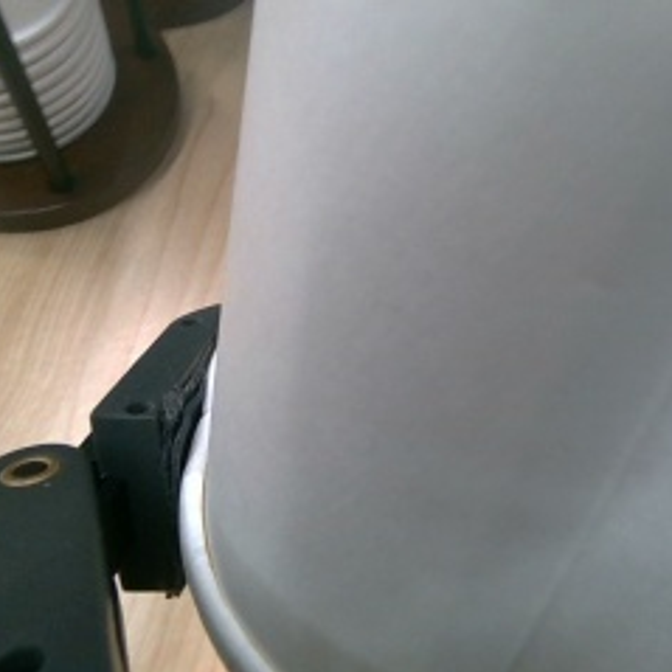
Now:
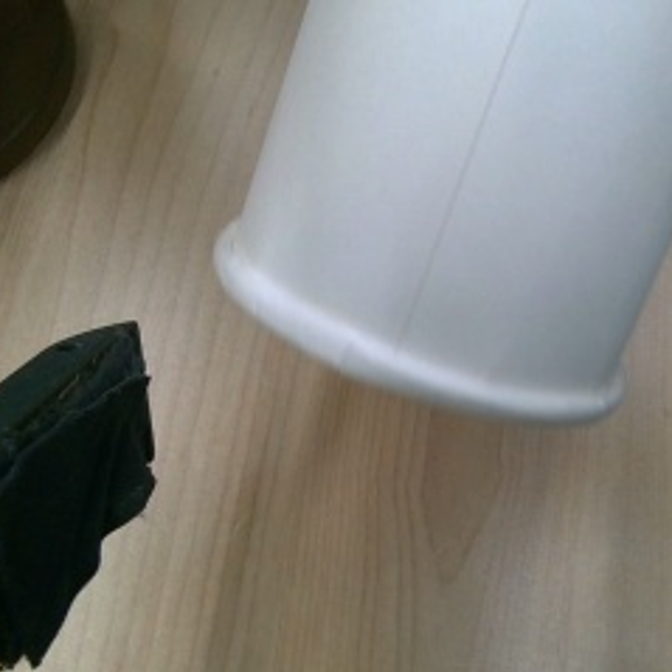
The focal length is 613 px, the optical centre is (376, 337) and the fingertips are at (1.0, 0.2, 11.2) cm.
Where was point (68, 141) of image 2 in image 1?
[166, 183]
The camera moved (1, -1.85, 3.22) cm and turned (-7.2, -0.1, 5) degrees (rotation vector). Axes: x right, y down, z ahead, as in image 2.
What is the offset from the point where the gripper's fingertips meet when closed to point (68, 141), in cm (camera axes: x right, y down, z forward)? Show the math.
In image 1: (166, 183)
Lens distortion: small
Without the rotation = (166, 183) rotated by (7.2, 0.1, -5) degrees = (143, 118)
Shift in x = 143 − 68 = 75 px
Pixels from centre = 143 − 376 = -233 px
Depth = (focal length × move right − pixels from centre × move ahead) ÷ shift = (613 × 1 − (-233) × 3.22) ÷ 75 = (613 − (-750.26)) ÷ 75 = 1363.26 ÷ 75 = 18.2 cm
Right of the camera = (x − centre x) × depth ÷ focal length = (68 − 376) × 18.2 ÷ 613 = -9.1 cm
Down from the camera = (y − centre y) × depth ÷ focal length = (141 − 337) × 18.2 ÷ 613 = -5.8 cm
Offset = (right, down, depth) − fingertips = (-9.1, -5.8, 18.2) − (1.0, 0.2, 11.2) = (-10.1, -6.0, 7.0) cm
Would closing now pinch that exact spot? no
